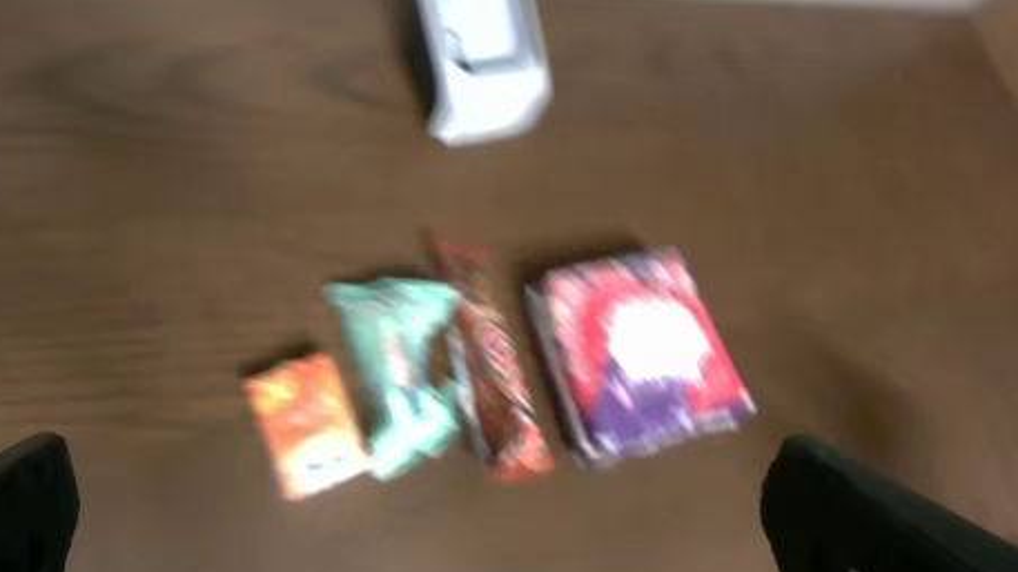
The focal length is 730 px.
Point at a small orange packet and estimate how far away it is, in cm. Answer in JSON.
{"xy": [295, 392], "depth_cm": 43.4}
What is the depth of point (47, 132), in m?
0.479
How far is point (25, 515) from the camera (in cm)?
8.9
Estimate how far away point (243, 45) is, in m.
0.558
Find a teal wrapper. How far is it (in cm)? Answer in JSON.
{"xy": [395, 310], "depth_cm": 46.3}
